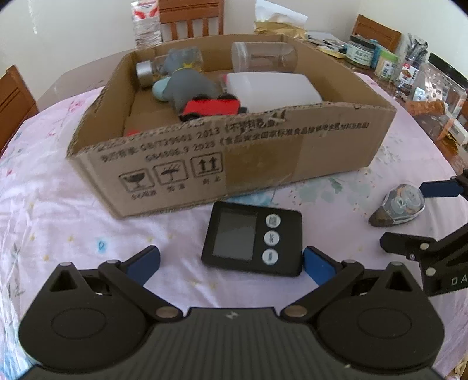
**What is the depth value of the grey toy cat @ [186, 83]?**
Approximately 19.2 cm.

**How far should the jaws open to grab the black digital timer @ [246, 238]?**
I'd put it at 6.7 cm.

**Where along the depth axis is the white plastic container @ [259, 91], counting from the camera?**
Roughly 17.2 cm.

